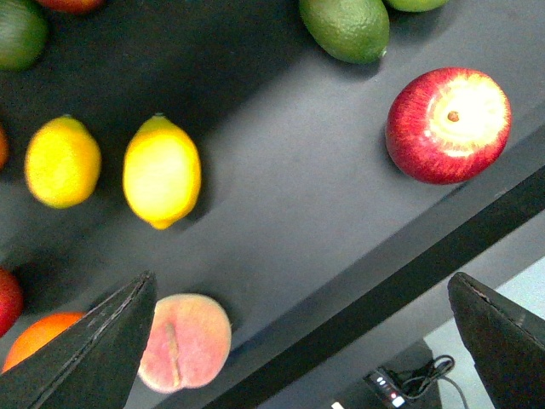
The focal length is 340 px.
The left/right gap between the gripper fingers and the bright yellow lemon located at (163, 170) measures 0.098m left.
For the jaws to point directly at the green fruit located at (345, 28), the camera frame direction is up.
Horizontally, the green fruit located at (345, 28) is offset from the gripper to the right.
The displacement from the fingertips to the red apple located at (449, 125) in the end-effector frame is 0.106m right, 0.007m up and 0.140m forward.
